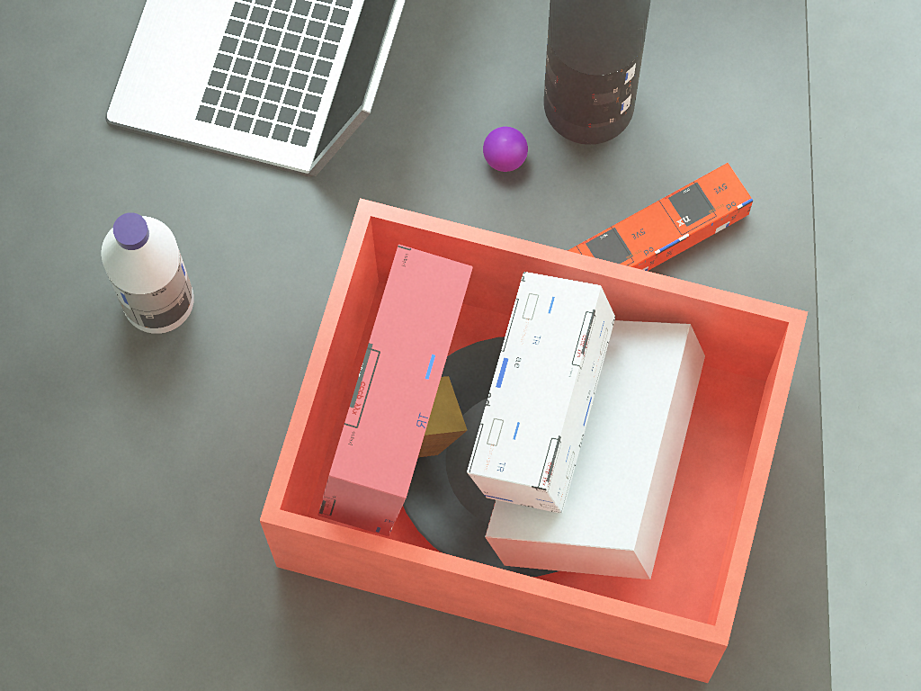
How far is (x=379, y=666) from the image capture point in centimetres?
204.7

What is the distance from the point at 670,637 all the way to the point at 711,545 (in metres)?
0.188

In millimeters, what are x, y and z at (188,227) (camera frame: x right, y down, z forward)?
(-258, -112, 2183)

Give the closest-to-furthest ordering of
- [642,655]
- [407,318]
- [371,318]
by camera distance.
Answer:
1. [407,318]
2. [642,655]
3. [371,318]

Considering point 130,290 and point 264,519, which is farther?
point 130,290

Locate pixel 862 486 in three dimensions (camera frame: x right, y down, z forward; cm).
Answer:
(52.1, 18.3, 298.4)

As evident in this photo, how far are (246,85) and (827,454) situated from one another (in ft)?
3.646

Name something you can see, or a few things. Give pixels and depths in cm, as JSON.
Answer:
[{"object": "ball", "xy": [505, 148], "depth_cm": 216.1}]

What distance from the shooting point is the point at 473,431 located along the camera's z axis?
2109 millimetres

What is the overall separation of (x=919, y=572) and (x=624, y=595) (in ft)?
3.248

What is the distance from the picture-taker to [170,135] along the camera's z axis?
220.0 centimetres

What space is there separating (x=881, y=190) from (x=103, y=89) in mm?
1276

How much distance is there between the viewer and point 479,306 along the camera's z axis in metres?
2.147

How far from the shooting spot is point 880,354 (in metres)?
3.041

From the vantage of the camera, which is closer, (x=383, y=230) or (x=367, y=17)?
(x=383, y=230)

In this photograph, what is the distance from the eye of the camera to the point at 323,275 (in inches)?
85.27

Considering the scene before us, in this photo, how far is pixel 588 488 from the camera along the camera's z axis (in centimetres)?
195.9

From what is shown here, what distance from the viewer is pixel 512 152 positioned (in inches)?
85.13
